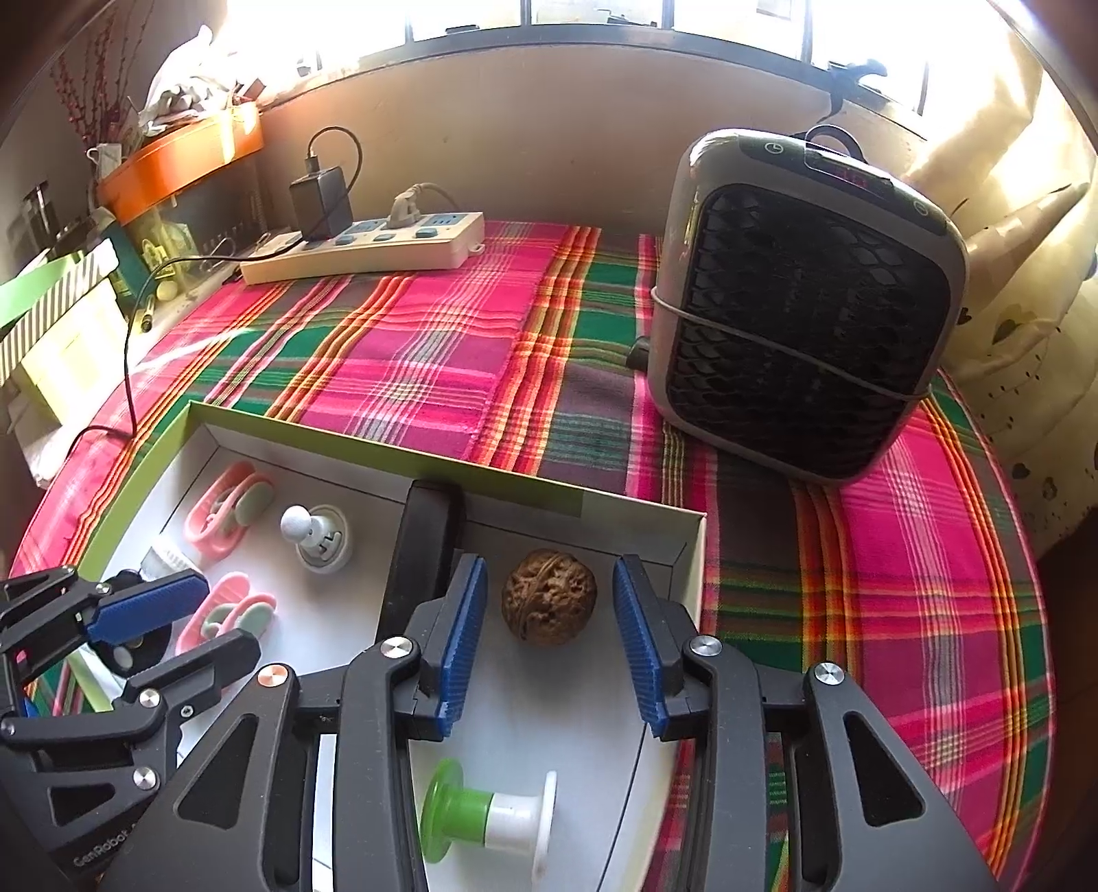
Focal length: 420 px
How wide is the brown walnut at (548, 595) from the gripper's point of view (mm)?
About 27 mm.
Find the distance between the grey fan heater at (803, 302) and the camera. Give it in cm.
About 11.2 cm.
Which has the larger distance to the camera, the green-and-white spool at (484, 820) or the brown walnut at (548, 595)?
The brown walnut.
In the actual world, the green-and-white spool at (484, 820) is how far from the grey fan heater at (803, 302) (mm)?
About 173 mm.
